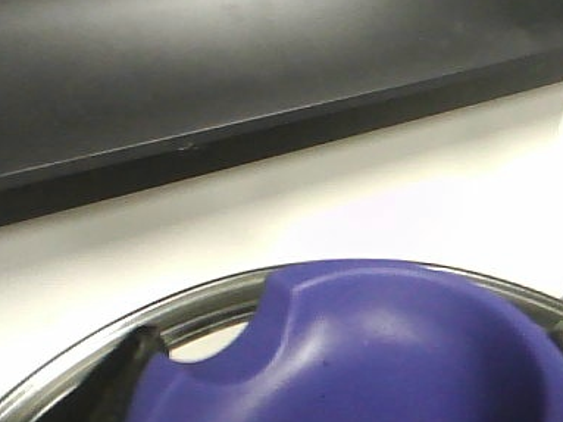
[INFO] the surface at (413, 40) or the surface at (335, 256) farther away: The surface at (335, 256).
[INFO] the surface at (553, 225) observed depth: 52.6 centimetres.
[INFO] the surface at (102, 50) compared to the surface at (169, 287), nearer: The surface at (102, 50).
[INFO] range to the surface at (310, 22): 36.5 centimetres.
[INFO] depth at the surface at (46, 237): 36.3 centimetres.
